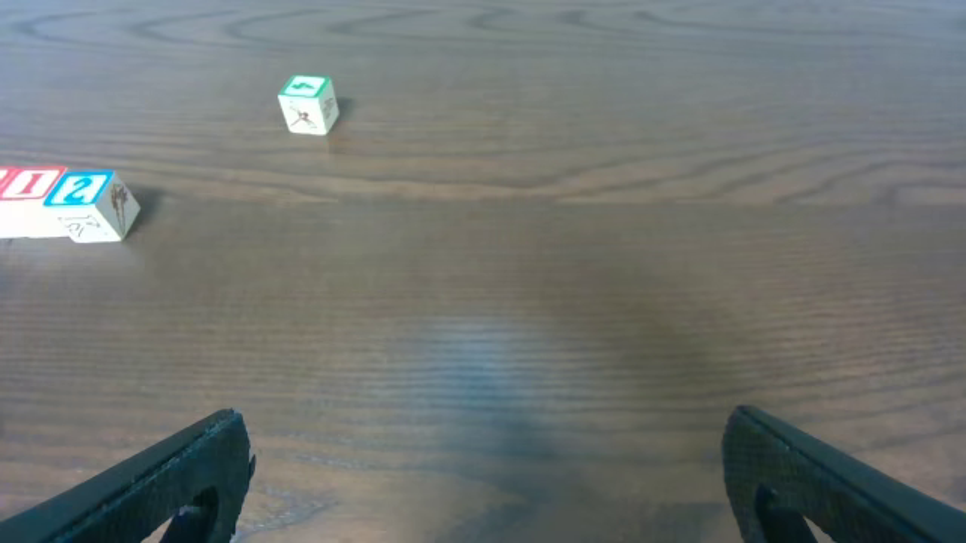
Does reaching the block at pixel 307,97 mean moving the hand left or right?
Left

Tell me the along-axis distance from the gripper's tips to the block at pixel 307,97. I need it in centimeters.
Around 28.0 centimeters

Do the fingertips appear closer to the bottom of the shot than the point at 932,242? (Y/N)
Y

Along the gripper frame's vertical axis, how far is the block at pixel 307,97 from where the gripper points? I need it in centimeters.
Up by 4.0 centimeters

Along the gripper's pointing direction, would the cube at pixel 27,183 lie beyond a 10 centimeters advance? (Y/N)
Y

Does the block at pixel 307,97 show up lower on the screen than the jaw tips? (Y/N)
N

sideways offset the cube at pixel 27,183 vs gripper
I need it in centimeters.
Left by 25.9 centimeters

